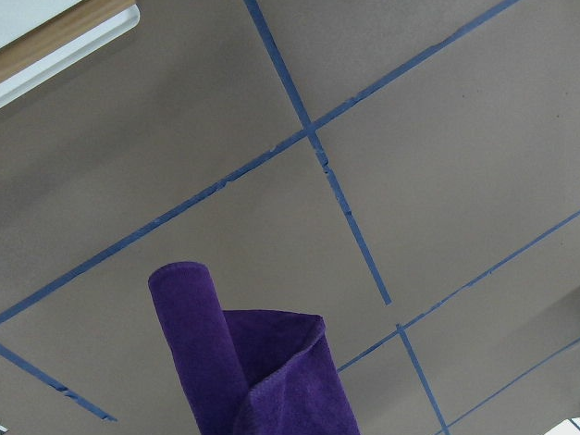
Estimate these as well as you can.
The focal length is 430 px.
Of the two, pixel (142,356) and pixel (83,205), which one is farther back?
Pixel (142,356).
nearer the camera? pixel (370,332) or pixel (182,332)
Pixel (182,332).
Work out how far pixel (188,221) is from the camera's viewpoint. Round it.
0.46 m.
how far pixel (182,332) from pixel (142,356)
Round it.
0.32 m.
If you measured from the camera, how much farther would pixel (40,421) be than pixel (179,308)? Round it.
0.26 m.
